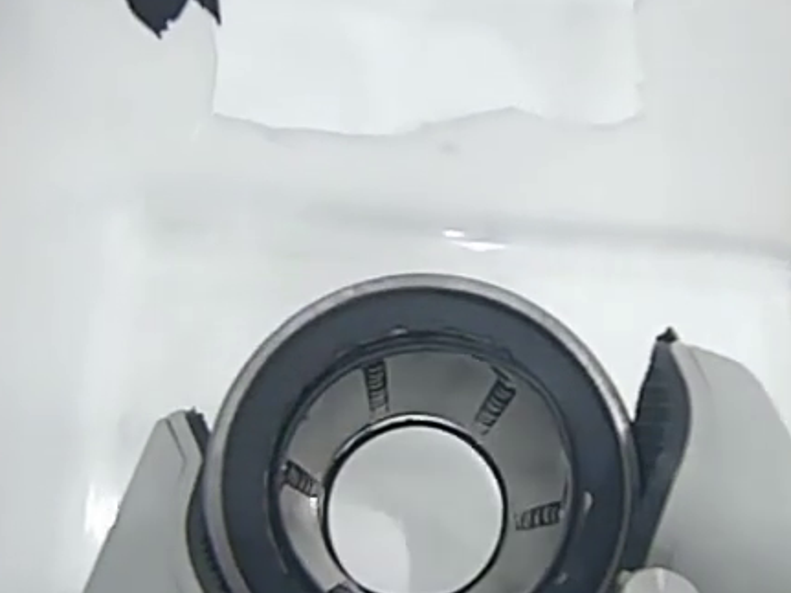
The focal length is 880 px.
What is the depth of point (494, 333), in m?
0.113
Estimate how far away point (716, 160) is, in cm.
18.0
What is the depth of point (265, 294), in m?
0.205
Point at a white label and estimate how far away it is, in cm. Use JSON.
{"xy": [432, 41], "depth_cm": 14.7}
